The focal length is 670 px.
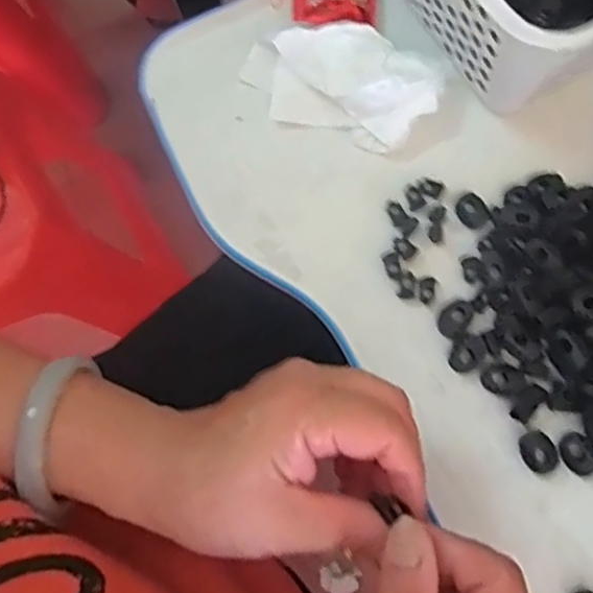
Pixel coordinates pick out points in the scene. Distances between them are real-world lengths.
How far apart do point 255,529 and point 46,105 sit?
802 millimetres

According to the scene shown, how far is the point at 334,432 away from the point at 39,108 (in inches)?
31.15

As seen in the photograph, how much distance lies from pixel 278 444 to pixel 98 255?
1.600ft

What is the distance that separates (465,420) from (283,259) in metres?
0.13

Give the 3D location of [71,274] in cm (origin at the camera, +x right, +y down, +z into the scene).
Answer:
(-21.4, -2.9, 66.6)

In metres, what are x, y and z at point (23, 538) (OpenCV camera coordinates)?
(-0.104, 0.087, 0.289)

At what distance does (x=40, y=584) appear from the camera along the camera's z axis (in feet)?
0.93

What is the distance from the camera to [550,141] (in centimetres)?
38.8

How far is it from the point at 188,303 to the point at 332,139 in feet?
0.63

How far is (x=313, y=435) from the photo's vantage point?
0.28 m

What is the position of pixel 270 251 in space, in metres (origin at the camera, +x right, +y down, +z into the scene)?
(-0.014, -0.030, 0.388)

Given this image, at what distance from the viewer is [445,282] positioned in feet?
1.23

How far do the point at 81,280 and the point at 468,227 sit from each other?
424mm

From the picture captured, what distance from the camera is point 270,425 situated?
28.4 cm

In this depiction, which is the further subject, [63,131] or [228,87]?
[63,131]

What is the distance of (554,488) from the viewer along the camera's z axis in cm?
35.7

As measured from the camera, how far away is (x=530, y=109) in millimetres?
391

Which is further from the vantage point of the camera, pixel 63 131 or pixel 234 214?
pixel 63 131

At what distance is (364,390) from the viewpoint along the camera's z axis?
298 millimetres

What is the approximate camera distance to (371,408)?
29.0 centimetres
